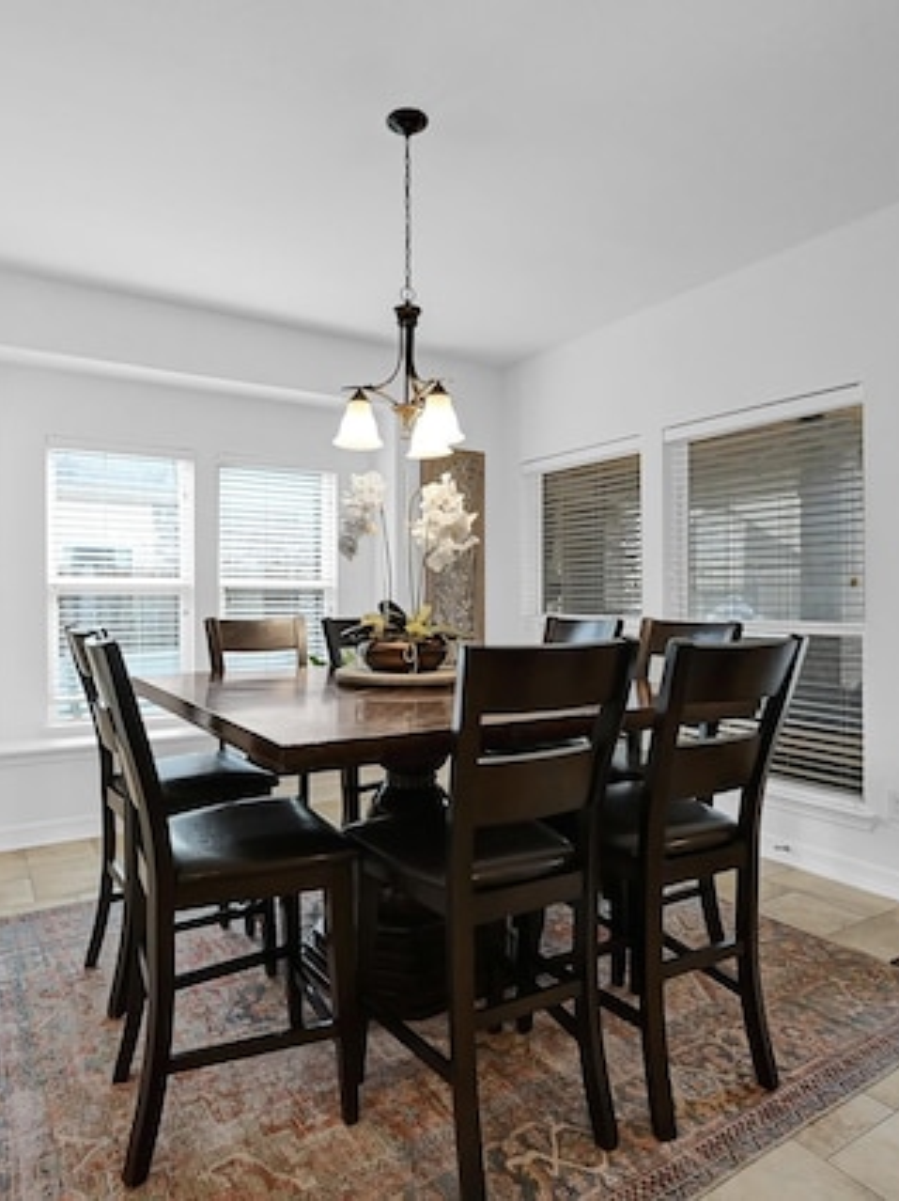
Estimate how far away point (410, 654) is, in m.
2.488
